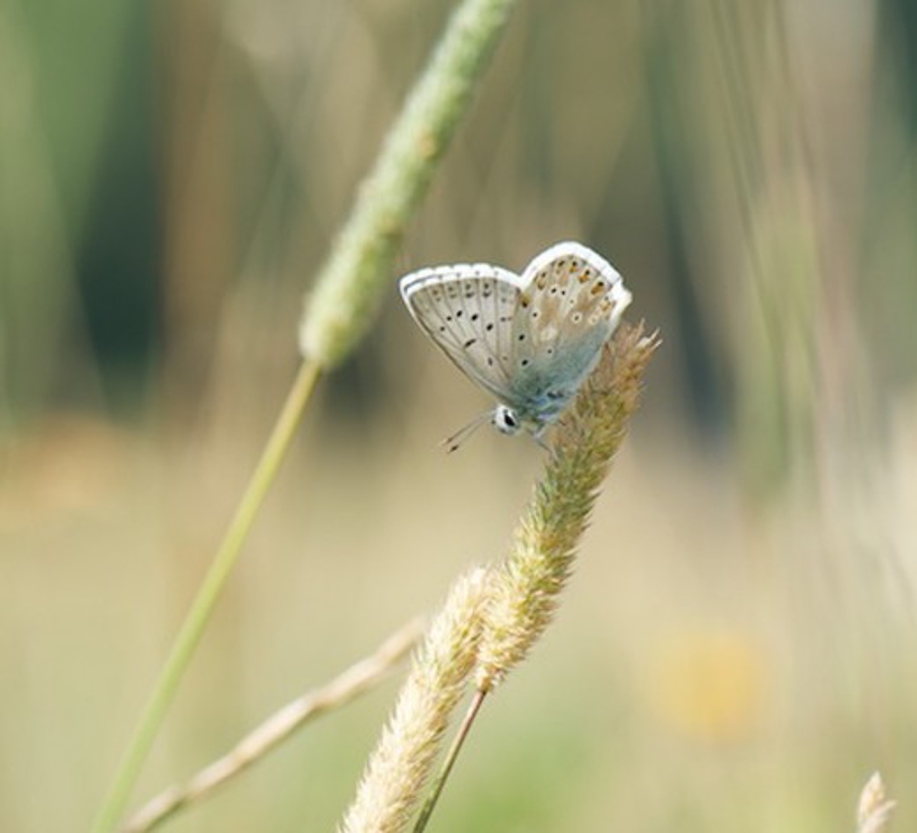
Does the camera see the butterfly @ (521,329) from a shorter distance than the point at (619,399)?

Nope.

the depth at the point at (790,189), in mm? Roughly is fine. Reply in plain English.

I'd estimate 319 millimetres.

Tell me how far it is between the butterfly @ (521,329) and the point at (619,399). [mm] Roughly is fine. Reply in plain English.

Around 47 millimetres, point to point.

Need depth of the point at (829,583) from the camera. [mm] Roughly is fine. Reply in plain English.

Maybe 316 millimetres.

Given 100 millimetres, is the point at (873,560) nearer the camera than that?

Nope.

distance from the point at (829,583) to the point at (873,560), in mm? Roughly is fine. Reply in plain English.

It comes to 6 millimetres.

